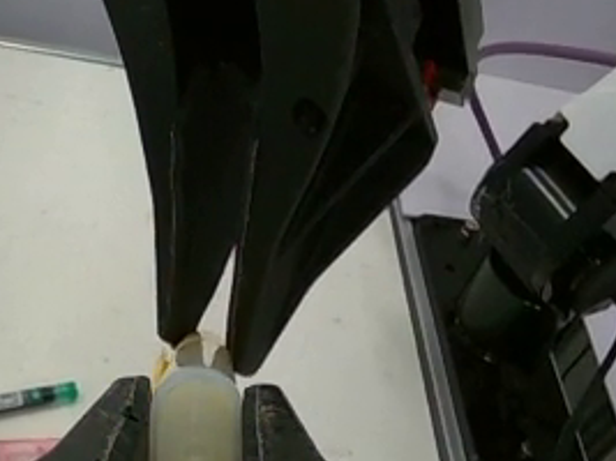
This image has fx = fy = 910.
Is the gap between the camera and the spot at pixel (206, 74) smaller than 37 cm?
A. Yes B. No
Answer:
A. Yes
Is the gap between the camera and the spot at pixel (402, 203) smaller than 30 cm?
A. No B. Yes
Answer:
A. No
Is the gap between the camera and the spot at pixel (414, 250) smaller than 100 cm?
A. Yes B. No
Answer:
A. Yes
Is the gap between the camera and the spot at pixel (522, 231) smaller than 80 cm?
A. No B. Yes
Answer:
B. Yes
